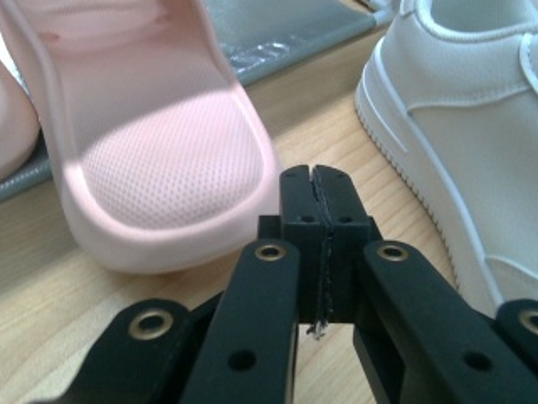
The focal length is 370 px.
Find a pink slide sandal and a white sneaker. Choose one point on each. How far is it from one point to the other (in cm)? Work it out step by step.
Pink slide sandal: at (165, 162), depth ≈ 14.2 cm
White sneaker: at (498, 106), depth ≈ 13.5 cm
Offset across the image ≈ 12.8 cm
Depth offset = 14.2 - 13.5 = 0.7 cm
Total distance = √(offset across the image² + depth offset²) = √(12.8² + 0.7²) = 12.8 cm
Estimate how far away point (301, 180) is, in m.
0.099
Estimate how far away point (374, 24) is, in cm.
29.2
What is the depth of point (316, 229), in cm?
7.9
